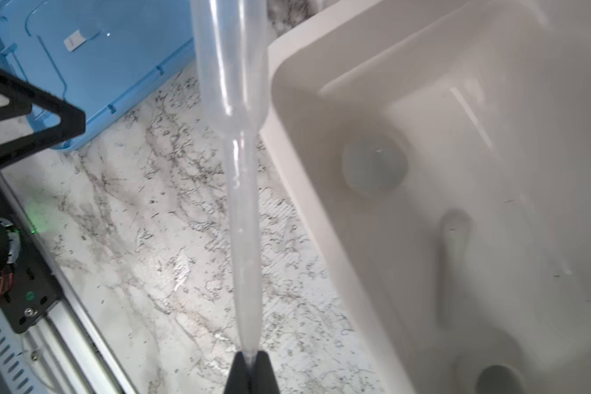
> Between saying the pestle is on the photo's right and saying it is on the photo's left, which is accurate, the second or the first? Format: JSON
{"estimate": "the first"}
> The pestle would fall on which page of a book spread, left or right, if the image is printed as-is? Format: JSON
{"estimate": "right"}
